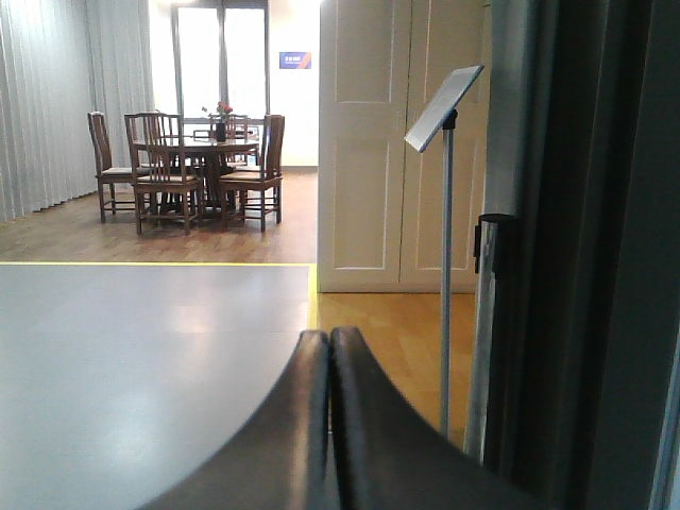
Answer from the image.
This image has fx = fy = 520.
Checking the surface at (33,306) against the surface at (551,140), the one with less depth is the surface at (551,140).
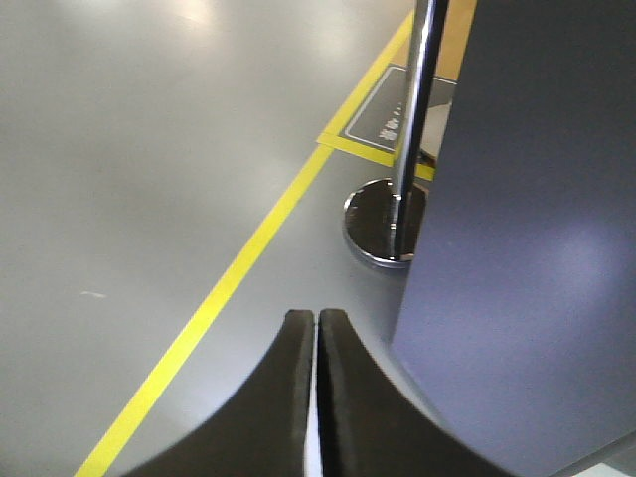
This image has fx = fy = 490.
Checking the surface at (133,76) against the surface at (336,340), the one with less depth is the surface at (336,340).
